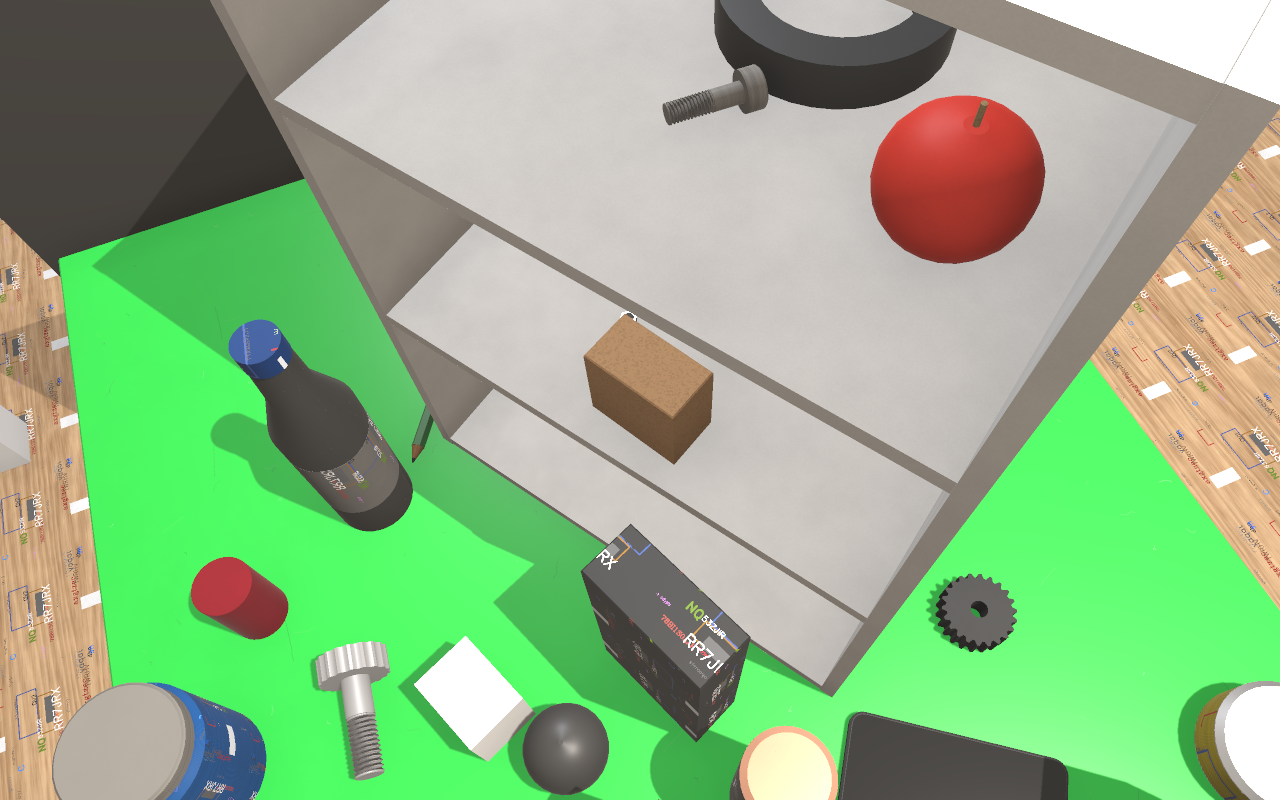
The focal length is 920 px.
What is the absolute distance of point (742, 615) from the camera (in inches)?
25.99

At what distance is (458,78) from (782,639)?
0.432 m

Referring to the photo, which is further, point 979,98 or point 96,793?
point 96,793

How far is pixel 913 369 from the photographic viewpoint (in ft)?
1.119

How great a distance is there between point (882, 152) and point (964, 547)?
0.430 m

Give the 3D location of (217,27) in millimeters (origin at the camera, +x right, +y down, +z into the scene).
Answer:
(-335, -295, 730)

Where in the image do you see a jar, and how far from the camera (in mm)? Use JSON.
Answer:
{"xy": [157, 748], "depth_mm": 531}

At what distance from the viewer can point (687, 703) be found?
0.532m

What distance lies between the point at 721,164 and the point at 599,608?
275 mm

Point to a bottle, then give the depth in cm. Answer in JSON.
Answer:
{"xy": [323, 431], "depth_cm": 58.3}

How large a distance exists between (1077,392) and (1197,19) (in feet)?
2.067

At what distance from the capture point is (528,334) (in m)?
0.568

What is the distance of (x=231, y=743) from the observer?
0.584 meters

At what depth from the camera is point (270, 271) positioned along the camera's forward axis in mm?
836

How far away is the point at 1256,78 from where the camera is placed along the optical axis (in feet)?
0.527

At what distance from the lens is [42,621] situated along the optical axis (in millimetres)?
1559

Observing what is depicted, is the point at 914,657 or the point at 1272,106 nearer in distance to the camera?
the point at 1272,106

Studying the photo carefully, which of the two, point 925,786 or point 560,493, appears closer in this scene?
point 925,786

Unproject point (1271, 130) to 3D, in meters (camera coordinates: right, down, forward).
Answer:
(1.337, -0.570, 1.948)
